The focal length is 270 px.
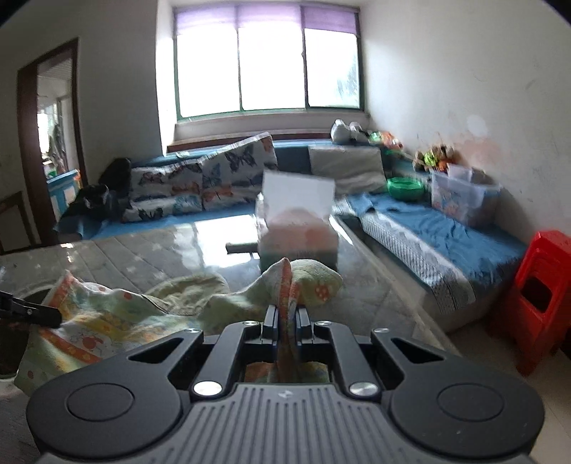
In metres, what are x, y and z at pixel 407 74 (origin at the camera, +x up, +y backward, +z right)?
(1.528, -1.796, 1.076)

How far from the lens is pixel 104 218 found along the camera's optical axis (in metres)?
1.42

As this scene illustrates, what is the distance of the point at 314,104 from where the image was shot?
263.9 centimetres

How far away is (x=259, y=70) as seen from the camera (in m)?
2.39

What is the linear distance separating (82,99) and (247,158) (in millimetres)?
1648

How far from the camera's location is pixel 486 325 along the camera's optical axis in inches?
40.98

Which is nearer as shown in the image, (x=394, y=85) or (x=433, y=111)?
(x=433, y=111)

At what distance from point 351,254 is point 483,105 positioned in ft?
5.28

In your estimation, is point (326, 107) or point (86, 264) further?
point (326, 107)

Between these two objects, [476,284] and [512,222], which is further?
[512,222]

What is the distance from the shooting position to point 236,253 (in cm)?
46.5

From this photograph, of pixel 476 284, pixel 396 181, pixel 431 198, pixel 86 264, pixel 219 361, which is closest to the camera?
pixel 219 361

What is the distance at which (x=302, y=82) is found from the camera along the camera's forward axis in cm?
251.1

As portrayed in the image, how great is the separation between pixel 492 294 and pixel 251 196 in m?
1.60

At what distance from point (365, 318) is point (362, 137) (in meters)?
2.11

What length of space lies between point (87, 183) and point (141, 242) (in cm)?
204.2

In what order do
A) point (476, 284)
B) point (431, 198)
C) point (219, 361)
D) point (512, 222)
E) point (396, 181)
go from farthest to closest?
point (396, 181)
point (431, 198)
point (512, 222)
point (476, 284)
point (219, 361)

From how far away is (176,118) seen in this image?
2434 millimetres

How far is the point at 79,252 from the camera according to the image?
0.50 m

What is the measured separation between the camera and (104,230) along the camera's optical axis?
1502 mm

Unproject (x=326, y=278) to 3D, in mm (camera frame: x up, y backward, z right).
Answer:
(-20, -164, 26)

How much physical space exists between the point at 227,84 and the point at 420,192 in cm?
220.0

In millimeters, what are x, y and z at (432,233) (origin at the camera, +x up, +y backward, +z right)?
(72, -1210, 753)
